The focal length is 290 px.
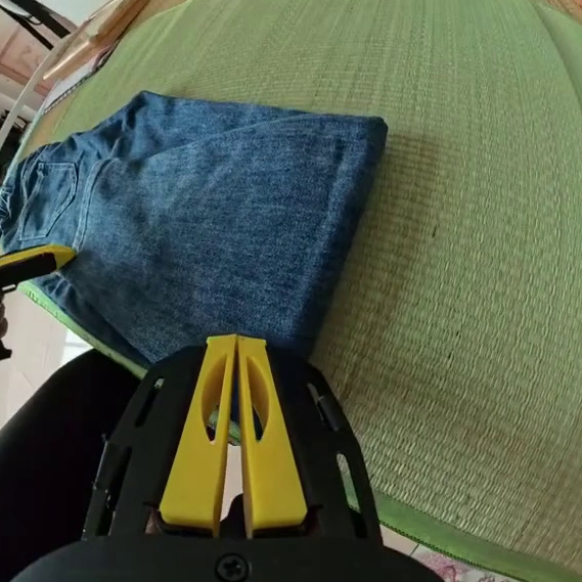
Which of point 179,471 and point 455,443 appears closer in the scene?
point 179,471

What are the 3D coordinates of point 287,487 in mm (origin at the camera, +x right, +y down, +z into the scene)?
(1, 47, 59)

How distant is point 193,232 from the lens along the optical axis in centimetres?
26.1

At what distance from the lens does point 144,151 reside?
0.355 meters

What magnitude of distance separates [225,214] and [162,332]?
0.121 meters

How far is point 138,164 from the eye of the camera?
0.327 metres

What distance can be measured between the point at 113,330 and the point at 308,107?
1.061 feet

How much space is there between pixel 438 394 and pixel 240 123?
314 mm

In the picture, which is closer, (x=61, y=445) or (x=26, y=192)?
(x=61, y=445)

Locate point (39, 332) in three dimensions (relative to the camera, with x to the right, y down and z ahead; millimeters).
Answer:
(-1744, 219, 1497)

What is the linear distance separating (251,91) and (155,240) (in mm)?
226

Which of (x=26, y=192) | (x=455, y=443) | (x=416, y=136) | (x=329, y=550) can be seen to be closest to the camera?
(x=329, y=550)

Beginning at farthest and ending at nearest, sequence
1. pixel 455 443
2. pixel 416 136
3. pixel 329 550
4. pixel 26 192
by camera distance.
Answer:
pixel 26 192 → pixel 416 136 → pixel 455 443 → pixel 329 550

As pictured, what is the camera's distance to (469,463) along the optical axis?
0.161m

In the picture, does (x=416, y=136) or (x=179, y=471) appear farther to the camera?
(x=416, y=136)

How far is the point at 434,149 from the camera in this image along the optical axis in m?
0.231

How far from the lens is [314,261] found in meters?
0.206

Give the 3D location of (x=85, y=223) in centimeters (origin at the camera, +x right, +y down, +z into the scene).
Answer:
(-26.8, -10.3, 32.1)

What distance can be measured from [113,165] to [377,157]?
12.98 inches

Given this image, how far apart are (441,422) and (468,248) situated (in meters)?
0.128

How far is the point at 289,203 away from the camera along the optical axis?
0.226 m

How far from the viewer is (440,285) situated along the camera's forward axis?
0.204 meters

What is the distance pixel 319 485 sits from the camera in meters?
0.060
